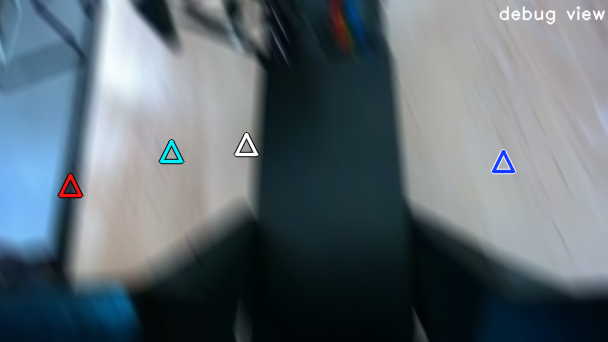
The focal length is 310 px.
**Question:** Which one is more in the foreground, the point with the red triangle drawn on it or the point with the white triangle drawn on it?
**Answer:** The point with the white triangle drawn on it

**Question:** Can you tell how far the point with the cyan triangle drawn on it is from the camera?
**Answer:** 0.193 m

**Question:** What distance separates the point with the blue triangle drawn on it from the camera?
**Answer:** 0.131 m

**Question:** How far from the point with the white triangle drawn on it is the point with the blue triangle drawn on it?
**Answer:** 0.128 m

